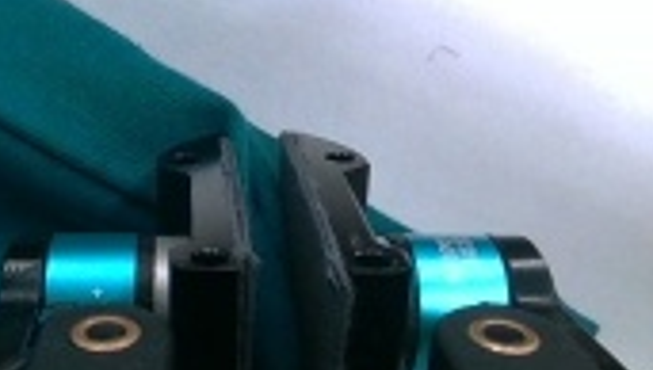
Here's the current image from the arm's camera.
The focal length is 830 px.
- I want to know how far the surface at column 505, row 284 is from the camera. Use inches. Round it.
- 3 in.
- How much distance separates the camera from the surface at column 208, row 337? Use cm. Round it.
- 8 cm.
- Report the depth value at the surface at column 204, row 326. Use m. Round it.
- 0.08 m.
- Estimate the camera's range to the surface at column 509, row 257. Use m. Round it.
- 0.09 m.
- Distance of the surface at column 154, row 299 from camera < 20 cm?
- Yes.
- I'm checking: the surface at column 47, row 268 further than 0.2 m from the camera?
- No.
